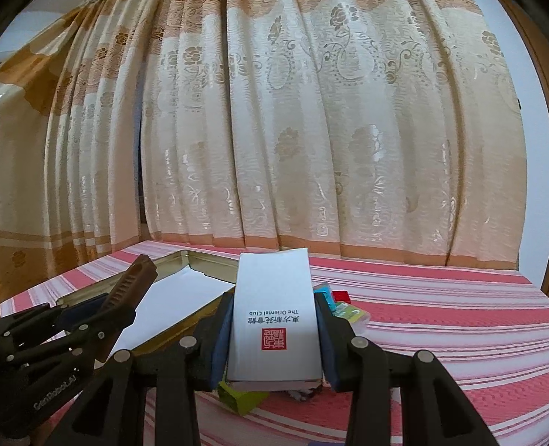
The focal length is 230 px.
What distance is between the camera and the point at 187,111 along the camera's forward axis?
56.0 cm

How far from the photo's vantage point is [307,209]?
0.516 m

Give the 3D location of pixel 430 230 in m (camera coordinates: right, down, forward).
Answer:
(0.350, 0.010, 0.425)

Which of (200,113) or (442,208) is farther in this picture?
(200,113)

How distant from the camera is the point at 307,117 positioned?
454mm

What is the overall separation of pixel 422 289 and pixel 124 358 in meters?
0.430

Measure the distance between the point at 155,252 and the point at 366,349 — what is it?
24.86 inches

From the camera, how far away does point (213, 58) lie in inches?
18.37

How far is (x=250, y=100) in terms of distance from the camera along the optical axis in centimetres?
48.4

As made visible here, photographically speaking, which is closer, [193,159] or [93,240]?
[193,159]

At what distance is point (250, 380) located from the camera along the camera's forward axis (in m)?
0.076

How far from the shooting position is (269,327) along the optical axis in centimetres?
9.4

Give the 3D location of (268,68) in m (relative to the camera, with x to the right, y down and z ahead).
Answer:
(-0.015, -0.415, 0.506)

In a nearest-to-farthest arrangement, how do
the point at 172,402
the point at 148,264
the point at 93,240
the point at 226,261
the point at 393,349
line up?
the point at 172,402, the point at 148,264, the point at 393,349, the point at 226,261, the point at 93,240

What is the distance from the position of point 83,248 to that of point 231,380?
1.200m

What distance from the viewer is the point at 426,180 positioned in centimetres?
40.5

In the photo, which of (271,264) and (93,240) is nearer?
(271,264)

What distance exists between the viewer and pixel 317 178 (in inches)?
18.82

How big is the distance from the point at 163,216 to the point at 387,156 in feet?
2.145

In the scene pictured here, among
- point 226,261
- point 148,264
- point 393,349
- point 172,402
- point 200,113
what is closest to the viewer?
point 172,402

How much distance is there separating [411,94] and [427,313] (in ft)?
1.449

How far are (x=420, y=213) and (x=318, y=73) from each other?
0.394 meters

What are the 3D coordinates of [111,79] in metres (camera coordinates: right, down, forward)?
(-0.670, -0.617, 0.621)
